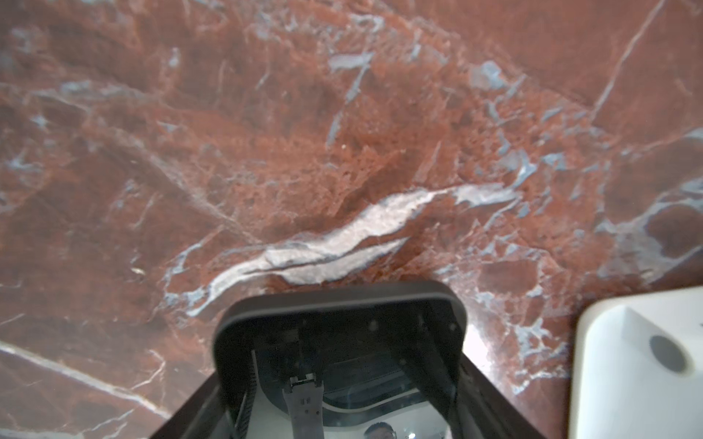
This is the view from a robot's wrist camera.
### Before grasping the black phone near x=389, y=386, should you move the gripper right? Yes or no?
Yes.

